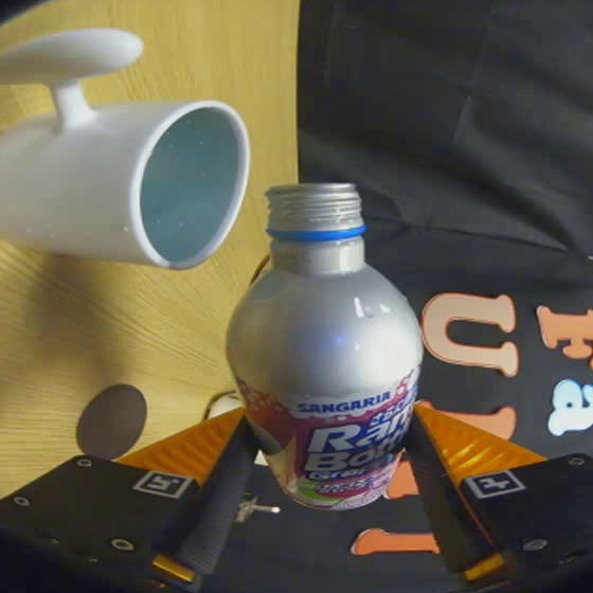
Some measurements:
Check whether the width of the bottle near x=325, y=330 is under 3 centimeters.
nope
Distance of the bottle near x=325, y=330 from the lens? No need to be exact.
9 centimeters.
